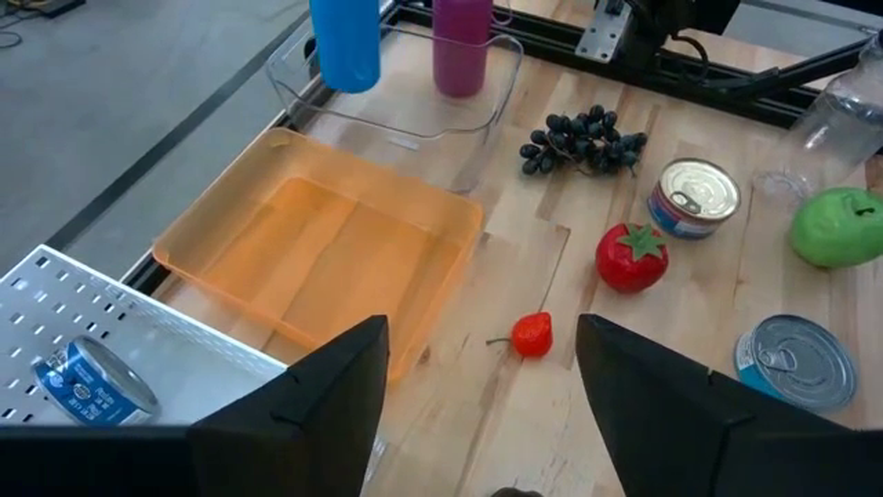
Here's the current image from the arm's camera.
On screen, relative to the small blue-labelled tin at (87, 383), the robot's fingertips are higher.
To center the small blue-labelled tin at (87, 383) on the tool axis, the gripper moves 26.4 centimetres left and 13.8 centimetres down.
